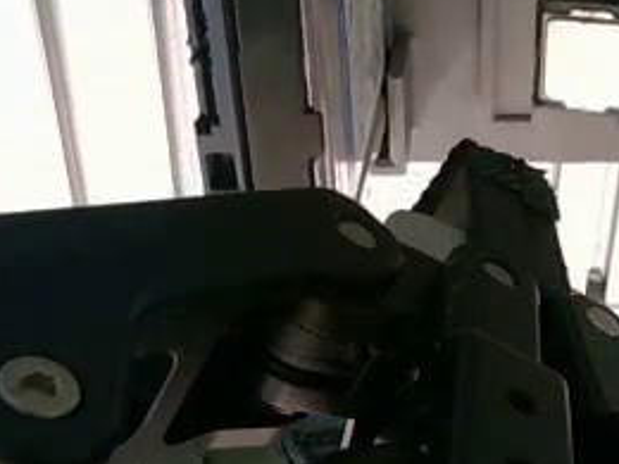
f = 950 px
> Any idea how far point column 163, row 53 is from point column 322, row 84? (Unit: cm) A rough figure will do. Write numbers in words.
Eighteen centimetres.
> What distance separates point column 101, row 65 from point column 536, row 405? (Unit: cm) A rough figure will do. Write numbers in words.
Twenty-eight centimetres.
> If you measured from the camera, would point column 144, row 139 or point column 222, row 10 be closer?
Point column 222, row 10.
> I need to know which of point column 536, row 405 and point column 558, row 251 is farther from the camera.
Point column 558, row 251.
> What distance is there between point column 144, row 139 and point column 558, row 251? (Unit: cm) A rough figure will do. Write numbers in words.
Twenty-four centimetres.
